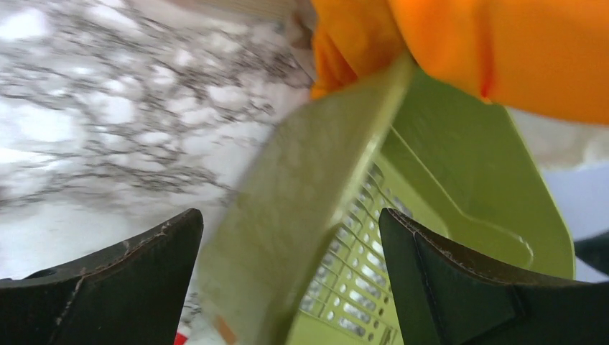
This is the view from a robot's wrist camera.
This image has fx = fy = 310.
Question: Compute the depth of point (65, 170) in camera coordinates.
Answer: 21.5 centimetres

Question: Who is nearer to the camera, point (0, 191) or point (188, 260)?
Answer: point (188, 260)

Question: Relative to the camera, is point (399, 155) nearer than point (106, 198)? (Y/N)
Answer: N

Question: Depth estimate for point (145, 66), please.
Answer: 24.4 centimetres

